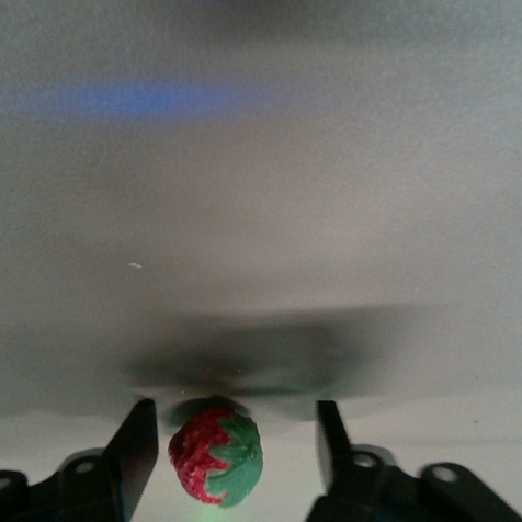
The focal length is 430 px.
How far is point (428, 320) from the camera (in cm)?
12.5
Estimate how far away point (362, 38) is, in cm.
7.3
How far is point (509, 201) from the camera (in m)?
0.097
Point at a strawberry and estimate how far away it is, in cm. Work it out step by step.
Position in the image: (214, 450)
Edge pixels: (185, 490), (253, 422)
Apparent size = √((253 − 185)² + (490 − 422)²) = 96 px
Actual size ≈ 3.1 cm
Distance = focal length × actual size / apparent size = 430 × 3.1 / 96 = 13.9 cm
